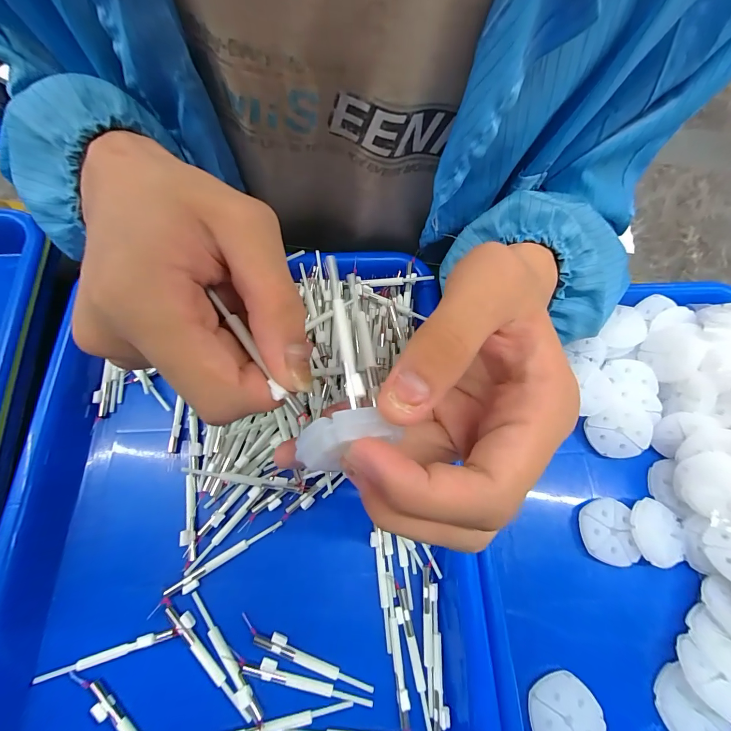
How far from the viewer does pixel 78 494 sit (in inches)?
8.45

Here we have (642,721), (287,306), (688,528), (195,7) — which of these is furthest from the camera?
(688,528)

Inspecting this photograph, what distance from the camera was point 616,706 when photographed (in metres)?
0.20

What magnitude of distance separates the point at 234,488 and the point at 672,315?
331mm

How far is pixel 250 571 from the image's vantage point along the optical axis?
20.3cm

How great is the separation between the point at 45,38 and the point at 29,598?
0.30m

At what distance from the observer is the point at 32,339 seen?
0.23 meters

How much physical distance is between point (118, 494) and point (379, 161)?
253 millimetres

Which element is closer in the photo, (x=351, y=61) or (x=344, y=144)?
(x=351, y=61)

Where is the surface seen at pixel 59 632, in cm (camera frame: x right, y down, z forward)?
(-16.1, 14.1, 18.7)

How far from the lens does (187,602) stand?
7.66 inches

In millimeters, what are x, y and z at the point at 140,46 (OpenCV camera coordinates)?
(-103, -147, 163)

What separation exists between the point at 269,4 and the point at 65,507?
274mm

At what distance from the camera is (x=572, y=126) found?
0.641ft

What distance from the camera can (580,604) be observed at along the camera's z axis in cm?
22.0

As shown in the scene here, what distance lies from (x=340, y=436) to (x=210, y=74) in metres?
0.20

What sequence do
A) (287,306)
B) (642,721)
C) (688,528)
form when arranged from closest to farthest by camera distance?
(287,306), (642,721), (688,528)

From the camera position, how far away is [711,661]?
19.4cm

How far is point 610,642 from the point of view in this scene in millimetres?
211

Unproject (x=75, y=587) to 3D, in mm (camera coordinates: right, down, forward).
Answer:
(-161, 123, 196)

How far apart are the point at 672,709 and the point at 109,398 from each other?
378mm

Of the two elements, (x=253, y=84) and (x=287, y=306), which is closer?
(x=287, y=306)
